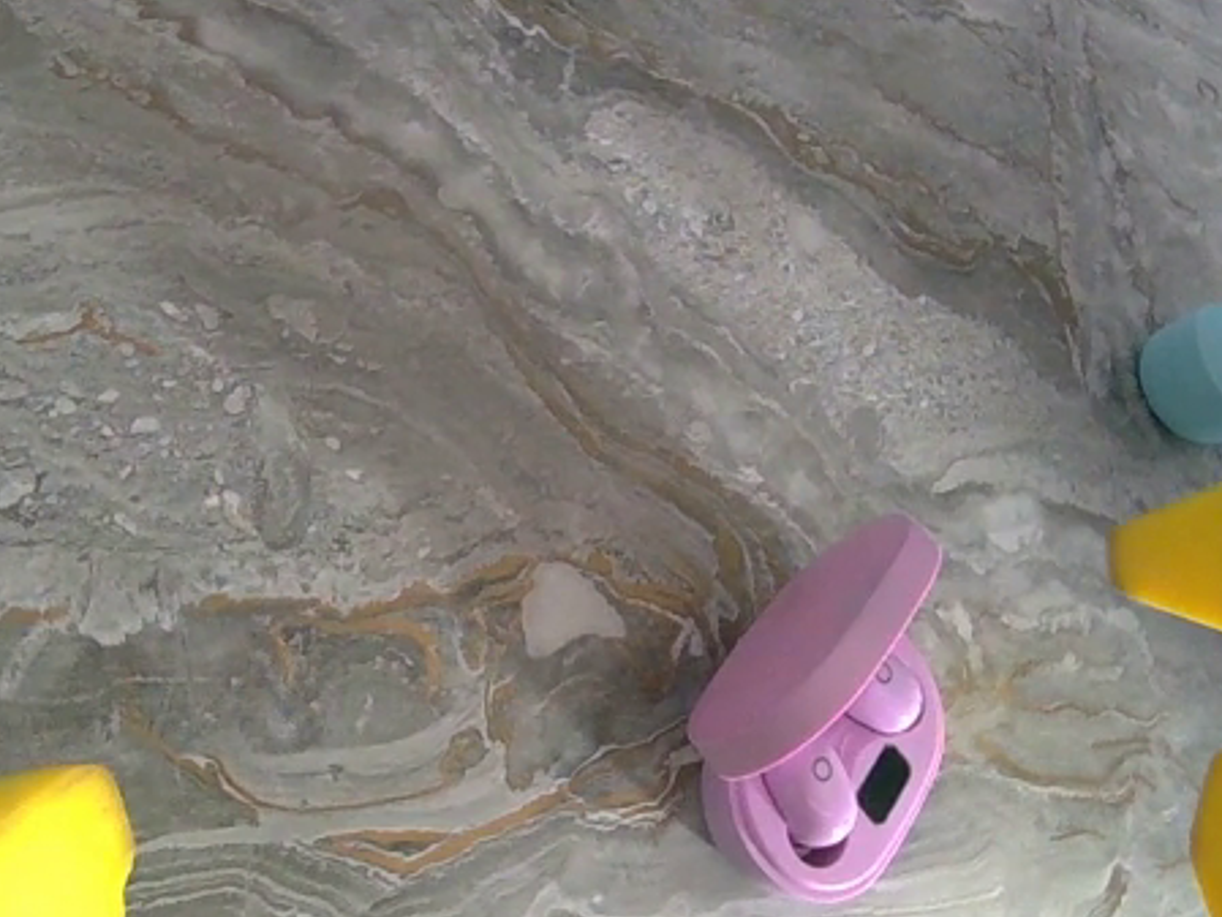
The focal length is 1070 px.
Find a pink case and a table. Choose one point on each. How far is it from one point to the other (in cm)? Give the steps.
Pink case: pixel (779, 853), depth ≈ 18.9 cm
Table: pixel (298, 306), depth ≈ 20.3 cm
Difference in the image plane ≈ 13.3 cm
Depth difference = 20.3 - 18.9 = 1.4 cm
Distance = √(difference in the image plane² + depth difference²) = √(13.3² + 1.4²) = 13.4 cm
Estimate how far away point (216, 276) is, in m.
0.197
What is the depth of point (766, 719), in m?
0.170
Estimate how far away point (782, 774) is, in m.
0.191
